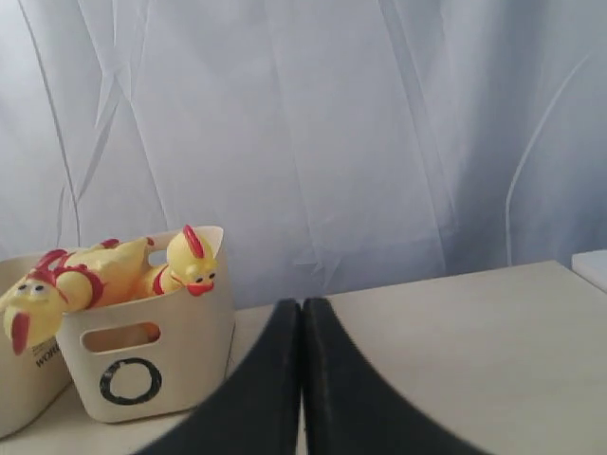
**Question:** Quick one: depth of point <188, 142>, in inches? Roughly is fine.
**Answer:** 31

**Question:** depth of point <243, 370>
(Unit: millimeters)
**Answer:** 83

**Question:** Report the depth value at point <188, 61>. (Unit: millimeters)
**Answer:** 758

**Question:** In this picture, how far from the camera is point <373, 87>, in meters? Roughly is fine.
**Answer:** 0.76

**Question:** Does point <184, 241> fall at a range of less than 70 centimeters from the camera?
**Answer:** yes

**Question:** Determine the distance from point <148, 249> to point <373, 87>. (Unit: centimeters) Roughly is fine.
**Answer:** 43

